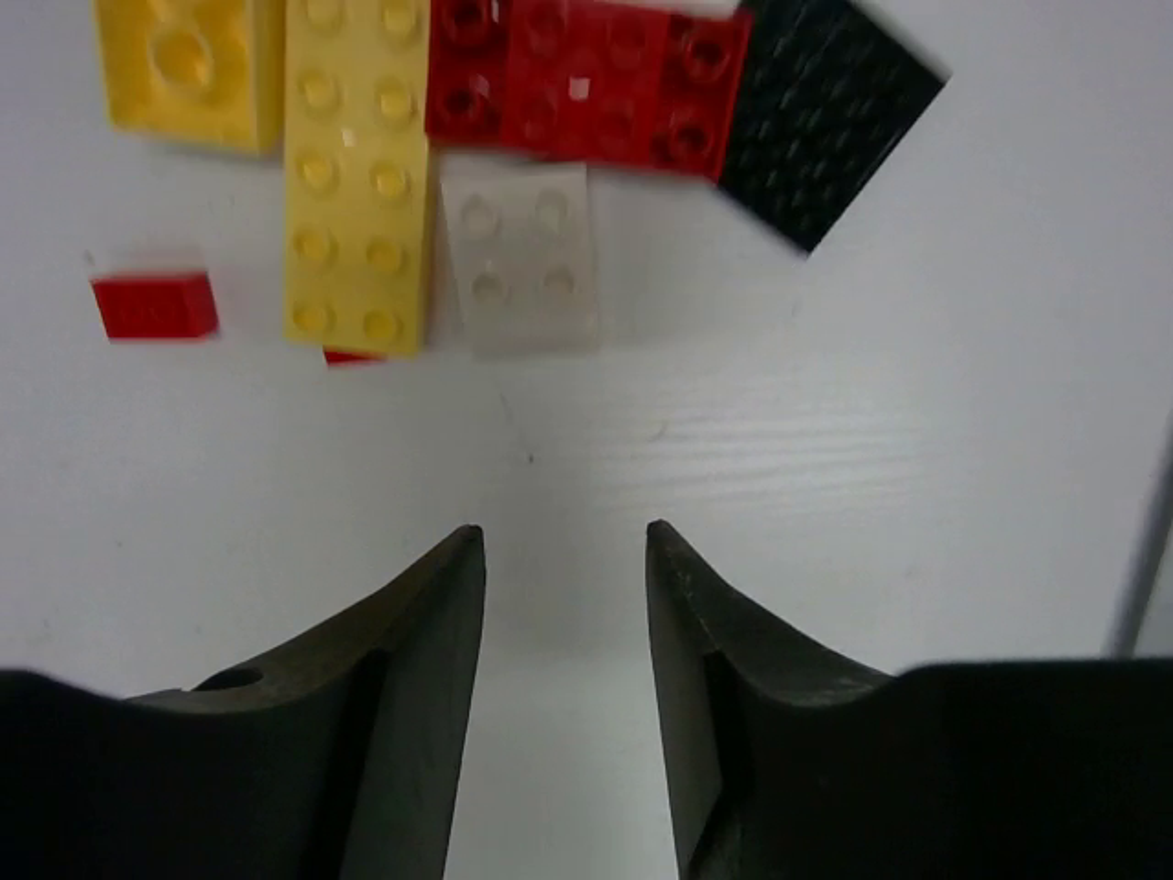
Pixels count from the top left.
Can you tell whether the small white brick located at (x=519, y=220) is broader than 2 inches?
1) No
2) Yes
1) No
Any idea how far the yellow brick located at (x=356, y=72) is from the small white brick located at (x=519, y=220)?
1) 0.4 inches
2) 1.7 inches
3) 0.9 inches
2) 1.7 inches
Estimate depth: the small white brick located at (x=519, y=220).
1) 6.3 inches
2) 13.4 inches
1) 6.3 inches
